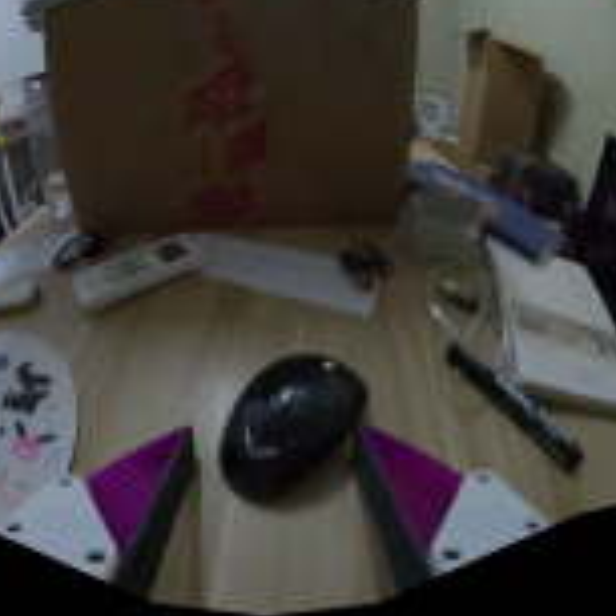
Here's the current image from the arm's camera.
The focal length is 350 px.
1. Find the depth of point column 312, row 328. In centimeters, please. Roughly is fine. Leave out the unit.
29
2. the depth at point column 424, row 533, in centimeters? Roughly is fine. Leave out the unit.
8
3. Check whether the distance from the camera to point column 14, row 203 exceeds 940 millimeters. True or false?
True
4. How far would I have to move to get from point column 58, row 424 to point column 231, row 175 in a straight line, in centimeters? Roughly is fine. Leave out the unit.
30
